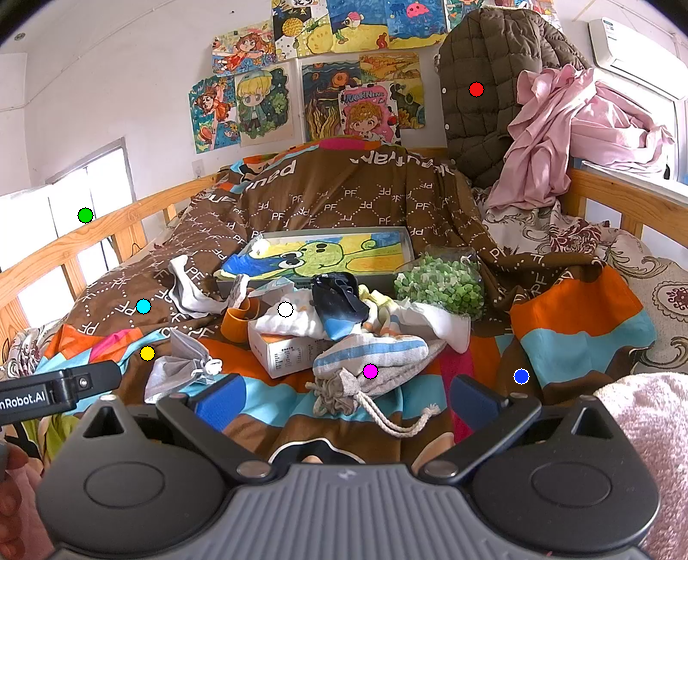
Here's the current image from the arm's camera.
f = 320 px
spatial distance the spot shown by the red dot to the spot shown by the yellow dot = 111 centimeters
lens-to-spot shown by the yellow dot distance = 38 centimeters
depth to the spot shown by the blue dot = 27 centimeters
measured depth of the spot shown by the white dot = 38 centimeters
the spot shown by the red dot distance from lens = 81 centimeters
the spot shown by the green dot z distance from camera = 156 centimeters
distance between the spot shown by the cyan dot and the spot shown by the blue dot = 55 centimeters
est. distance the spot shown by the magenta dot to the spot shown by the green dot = 229 centimeters
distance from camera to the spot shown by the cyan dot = 45 centimeters
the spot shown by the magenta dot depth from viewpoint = 31 centimeters
